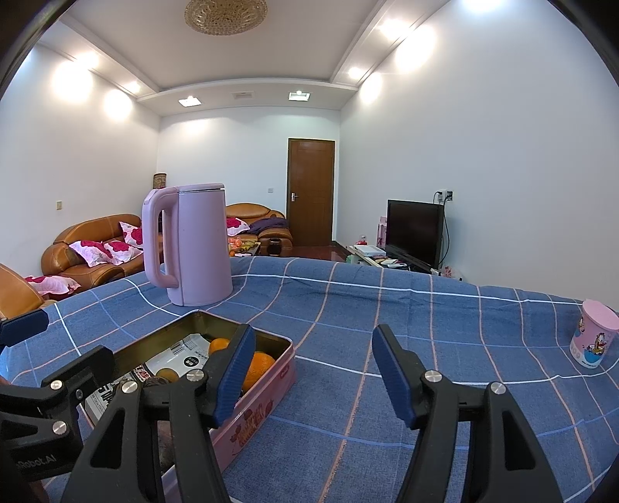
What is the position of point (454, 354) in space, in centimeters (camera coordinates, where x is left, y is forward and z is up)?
(-19.1, 26.1, -11.8)

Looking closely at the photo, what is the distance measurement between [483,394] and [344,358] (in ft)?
0.721

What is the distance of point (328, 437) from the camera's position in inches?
6.27

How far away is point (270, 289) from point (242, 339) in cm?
34.0

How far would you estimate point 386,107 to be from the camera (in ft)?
7.077

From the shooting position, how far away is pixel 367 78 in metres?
2.512

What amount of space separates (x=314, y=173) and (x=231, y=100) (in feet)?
6.889

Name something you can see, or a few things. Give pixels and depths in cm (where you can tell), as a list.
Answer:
- tin (248,420): 15.0 cm
- pink cartoon cup (594,337)

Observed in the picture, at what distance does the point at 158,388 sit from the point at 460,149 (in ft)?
5.880

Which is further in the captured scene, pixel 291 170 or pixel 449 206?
pixel 291 170

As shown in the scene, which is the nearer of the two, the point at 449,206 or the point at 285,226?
the point at 449,206

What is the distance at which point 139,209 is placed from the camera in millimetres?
3172

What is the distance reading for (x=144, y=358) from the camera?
0.667ft

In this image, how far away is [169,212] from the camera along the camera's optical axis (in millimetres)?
330

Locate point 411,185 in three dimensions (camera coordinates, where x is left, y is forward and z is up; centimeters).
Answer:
(-89.3, 193.3, 73.3)

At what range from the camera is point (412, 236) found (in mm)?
1720

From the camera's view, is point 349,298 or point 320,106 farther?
point 320,106

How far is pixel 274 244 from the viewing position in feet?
10.644
